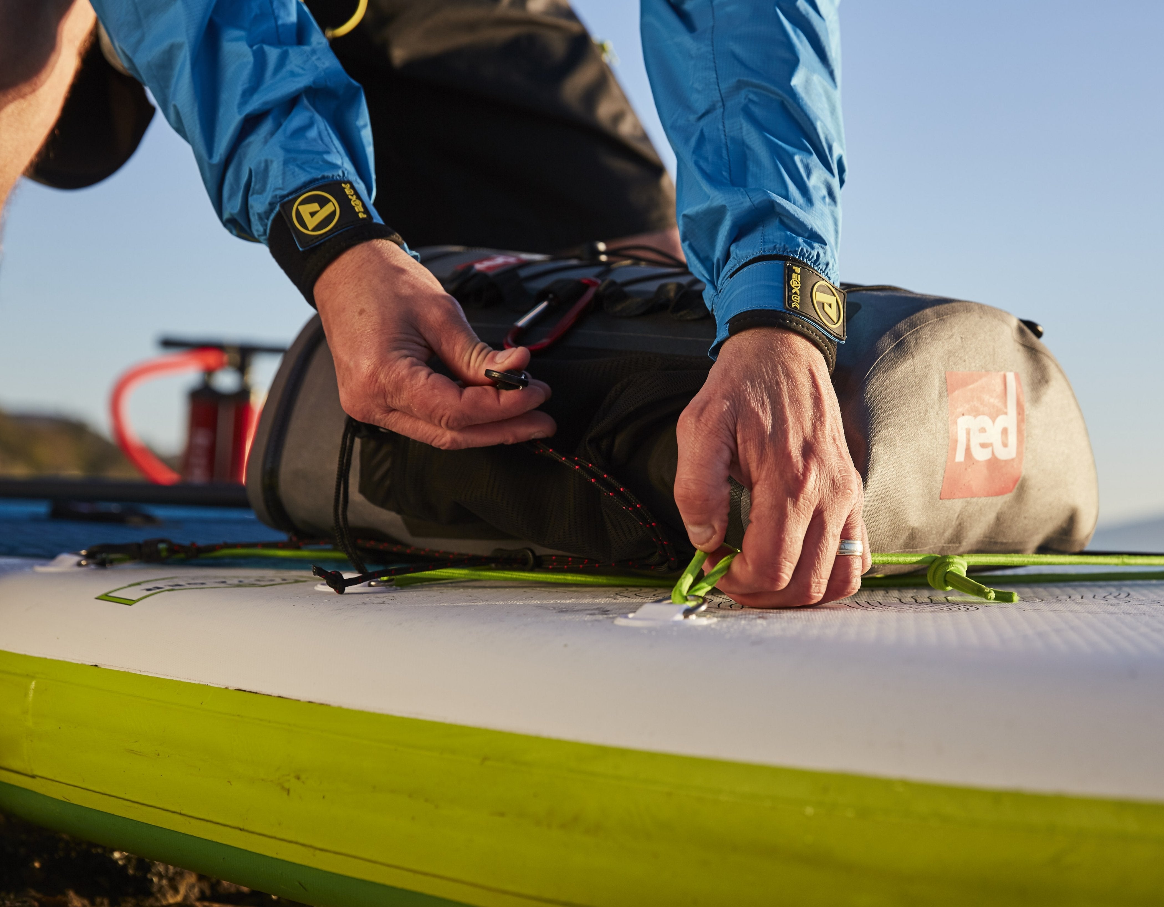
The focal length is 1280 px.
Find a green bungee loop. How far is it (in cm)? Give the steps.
Location: (960, 581)
Opposite edges: (930, 566), (1016, 601)
Apparent span = sqrt((1016 - 930)^2 + (601 - 566)^2) = 93 px
Physical span: about 5.1 cm
Distance = focal length * physical span / apparent span = 1280 * 5.1 / 93 = 70.2 cm
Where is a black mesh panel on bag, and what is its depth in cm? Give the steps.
Location: (545, 487)
Opposite edges: (370, 501), (674, 434)
Apparent span = sqrt((674 - 370)^2 + (501 - 434)^2) = 311 px
Physical span: about 18.2 cm
Distance = focal length * physical span / apparent span = 1280 * 18.2 / 311 = 74.9 cm
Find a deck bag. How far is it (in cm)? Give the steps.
Location: (625, 398)
Opposite edges: (258, 427), (1085, 427)
Apparent span = 1085 - 258 = 827 px
Physical span: about 49.3 cm
Distance = focal length * physical span / apparent span = 1280 * 49.3 / 827 = 76.3 cm
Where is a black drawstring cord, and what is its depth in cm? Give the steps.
Location: (345, 495)
Opposite edges: (333, 587), (347, 417)
Apparent span = sqrt((347 - 333)^2 + (587 - 417)^2) = 171 px
Physical span: about 10.6 cm
Distance = focal length * physical span / apparent span = 1280 * 10.6 / 171 = 79.3 cm
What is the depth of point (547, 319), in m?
0.821
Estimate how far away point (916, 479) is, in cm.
71.8
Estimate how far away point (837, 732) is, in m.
0.512
